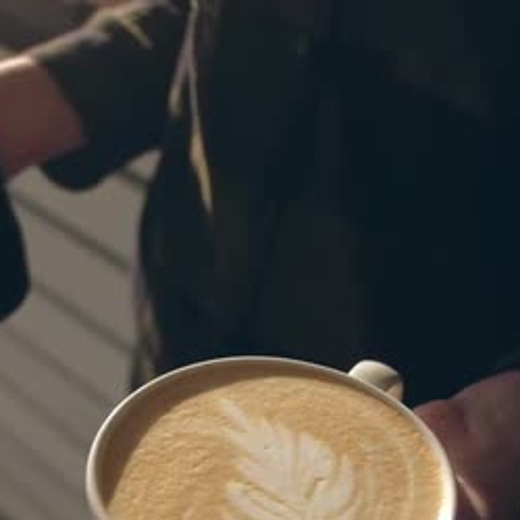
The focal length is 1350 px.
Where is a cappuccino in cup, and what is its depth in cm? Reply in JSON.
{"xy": [275, 489], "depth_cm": 43.0}
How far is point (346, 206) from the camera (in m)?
0.51
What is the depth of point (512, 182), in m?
0.47
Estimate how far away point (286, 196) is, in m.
0.53
